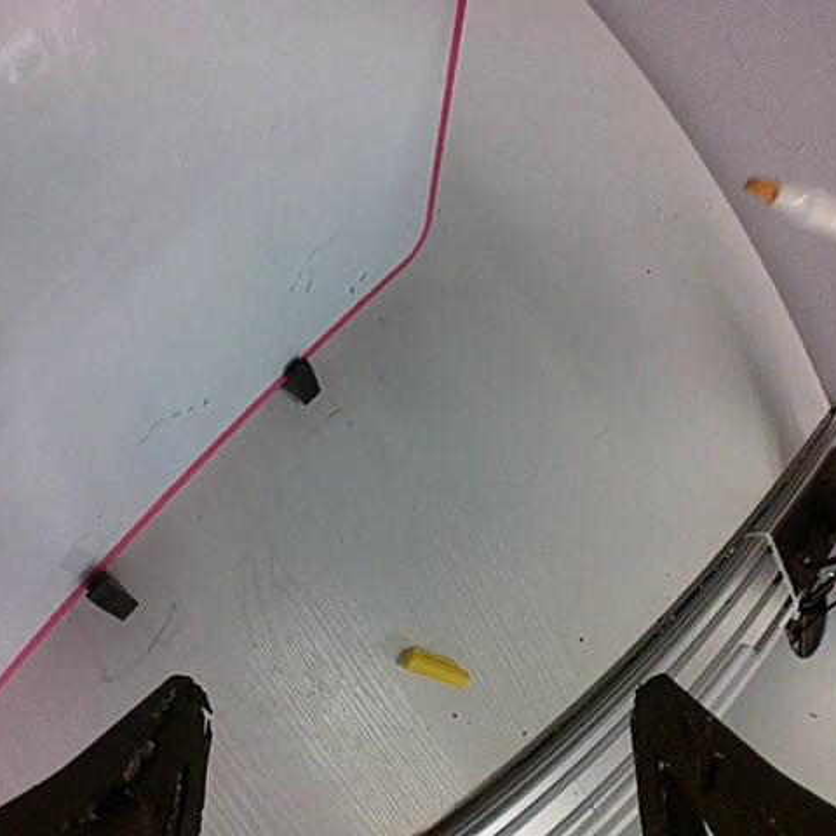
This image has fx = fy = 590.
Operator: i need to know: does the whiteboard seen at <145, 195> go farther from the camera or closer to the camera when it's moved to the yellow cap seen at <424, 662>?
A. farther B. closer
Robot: A.
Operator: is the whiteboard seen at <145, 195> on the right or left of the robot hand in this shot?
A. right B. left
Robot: B.
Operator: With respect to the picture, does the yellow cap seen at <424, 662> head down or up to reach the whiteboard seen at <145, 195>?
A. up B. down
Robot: A.
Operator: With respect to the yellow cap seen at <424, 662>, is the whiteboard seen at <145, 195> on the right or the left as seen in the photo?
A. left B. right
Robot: A.
